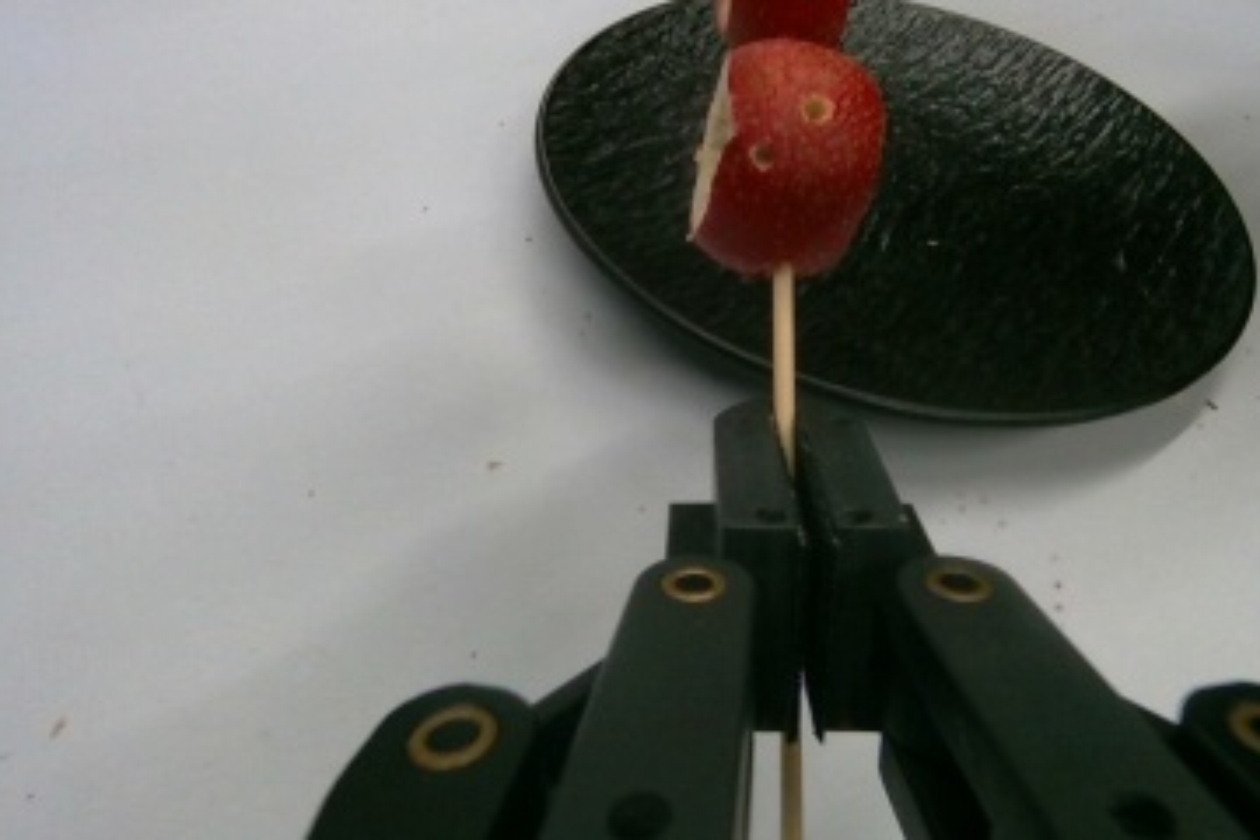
Prompt: What width must the gripper clear to close on the red fruit chunk at (792,138), in millimetres? A rough figure will do.
Response: 24

Prompt: What's the range from the camera to the red fruit chunk at (792,138), in millimetres? A rough figure will do.
Response: 95

